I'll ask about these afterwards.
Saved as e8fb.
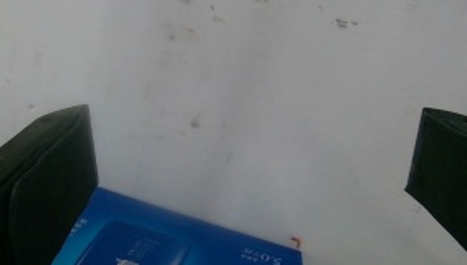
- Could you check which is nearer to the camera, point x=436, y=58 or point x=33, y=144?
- point x=33, y=144
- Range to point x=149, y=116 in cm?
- roughly 31.1 cm
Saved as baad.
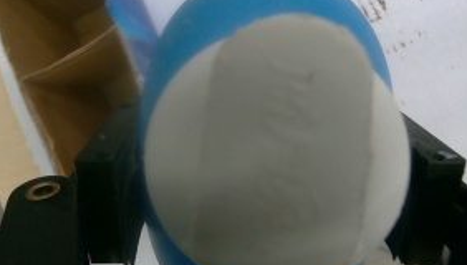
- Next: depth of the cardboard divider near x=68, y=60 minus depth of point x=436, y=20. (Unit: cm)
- roughly -12.5 cm
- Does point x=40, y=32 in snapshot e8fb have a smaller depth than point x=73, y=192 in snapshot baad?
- no
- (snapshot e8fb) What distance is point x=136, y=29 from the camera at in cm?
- roughly 29.5 cm
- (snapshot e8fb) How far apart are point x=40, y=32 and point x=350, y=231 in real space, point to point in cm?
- roughly 32.0 cm
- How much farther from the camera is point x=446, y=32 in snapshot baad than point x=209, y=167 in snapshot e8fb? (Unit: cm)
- 10.5 cm
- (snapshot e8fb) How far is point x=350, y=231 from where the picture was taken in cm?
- roughly 31.3 cm
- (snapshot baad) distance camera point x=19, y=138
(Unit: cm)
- roughly 48.2 cm
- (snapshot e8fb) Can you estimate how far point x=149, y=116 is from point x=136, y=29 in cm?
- roughly 7.6 cm
